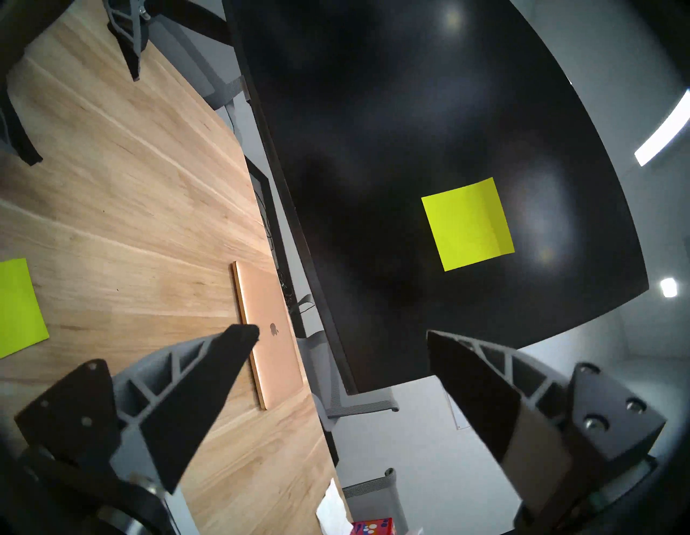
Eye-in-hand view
> How much is the width of the note @ (470,231)? Roughly is fine.
3 inches
